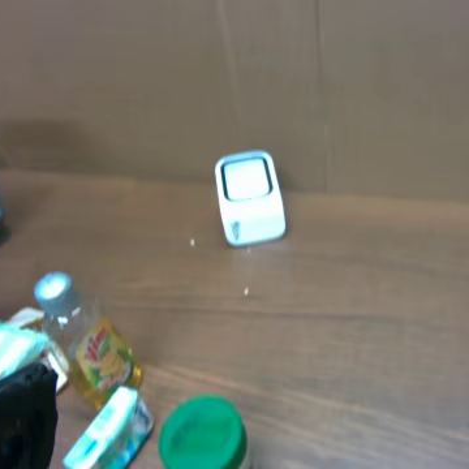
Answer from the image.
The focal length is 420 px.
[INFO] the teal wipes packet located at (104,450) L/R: Left
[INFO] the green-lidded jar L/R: Left
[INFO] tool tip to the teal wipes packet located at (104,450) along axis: 17.9 cm
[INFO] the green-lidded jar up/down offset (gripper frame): Down 20.6 cm
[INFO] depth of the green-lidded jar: 31.9 cm
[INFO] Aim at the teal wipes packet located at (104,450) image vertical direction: Down
